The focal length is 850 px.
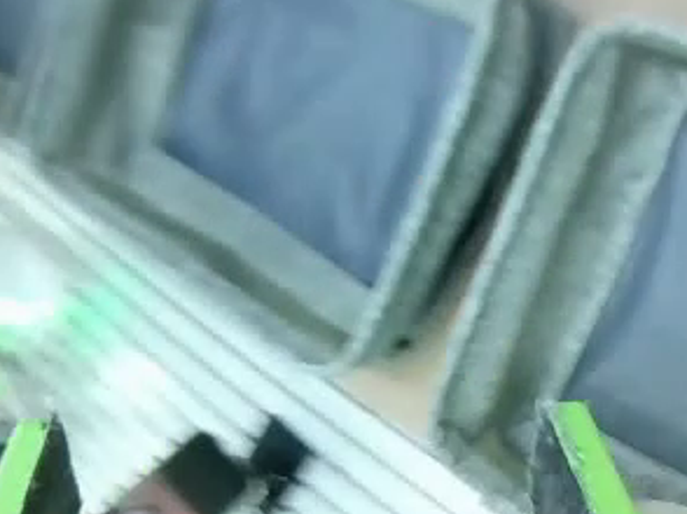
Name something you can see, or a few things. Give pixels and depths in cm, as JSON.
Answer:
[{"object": "Can basket", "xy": [557, 244], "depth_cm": 42.1}]

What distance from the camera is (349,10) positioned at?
504 mm

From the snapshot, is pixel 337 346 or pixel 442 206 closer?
pixel 442 206

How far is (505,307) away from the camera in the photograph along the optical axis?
0.394m

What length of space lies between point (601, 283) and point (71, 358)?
600 mm

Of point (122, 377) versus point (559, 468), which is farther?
point (122, 377)

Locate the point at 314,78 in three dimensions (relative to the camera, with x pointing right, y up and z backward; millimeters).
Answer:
(-18, 111, -521)

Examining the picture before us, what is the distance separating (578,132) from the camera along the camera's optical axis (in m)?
0.374

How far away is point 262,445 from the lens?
28.22 inches

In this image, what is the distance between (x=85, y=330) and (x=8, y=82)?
0.271 m

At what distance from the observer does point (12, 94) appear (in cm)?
69.8

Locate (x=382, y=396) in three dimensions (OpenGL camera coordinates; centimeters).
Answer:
(2.3, -8.2, -49.8)

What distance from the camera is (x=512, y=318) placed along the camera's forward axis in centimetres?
40.4

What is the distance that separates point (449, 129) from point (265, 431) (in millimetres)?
418

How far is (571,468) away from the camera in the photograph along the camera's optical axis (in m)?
0.119

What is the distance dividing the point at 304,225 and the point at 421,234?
0.147 metres

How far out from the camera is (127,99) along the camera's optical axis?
57.6 cm

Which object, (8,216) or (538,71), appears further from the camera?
(8,216)
